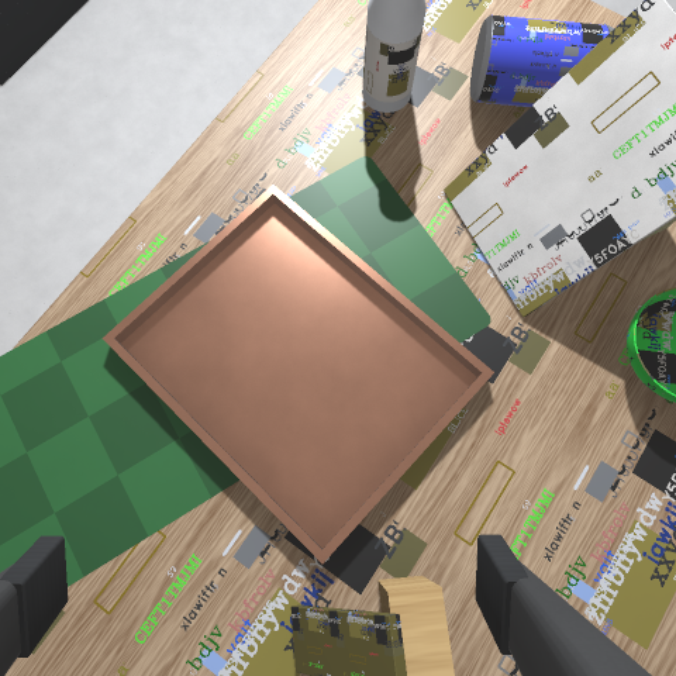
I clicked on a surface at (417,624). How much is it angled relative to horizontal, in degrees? approx. 0°
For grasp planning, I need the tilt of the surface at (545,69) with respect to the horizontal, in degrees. approx. 49°
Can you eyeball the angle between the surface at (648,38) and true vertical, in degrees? approx. 41°
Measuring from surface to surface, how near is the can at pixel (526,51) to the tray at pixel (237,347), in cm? approx. 19.3 centimeters
